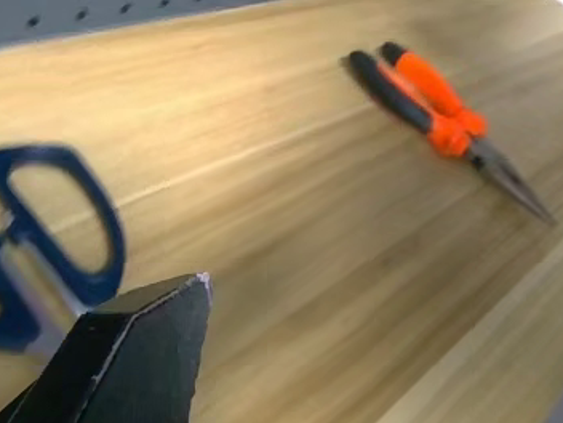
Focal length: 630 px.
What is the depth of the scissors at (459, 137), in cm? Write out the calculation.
Real span: about 14.8 cm
Endpoints: (384, 62), (541, 219)
Span in the image = sqrt((541 - 384)^2 + (219 - 62)^2) = 222 px
Distance = focal length * real span / span in the image = 630 * 14.8 / 222 = 42.0 cm
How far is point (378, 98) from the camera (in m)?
0.386
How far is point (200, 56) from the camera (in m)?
0.349
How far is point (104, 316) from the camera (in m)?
0.078
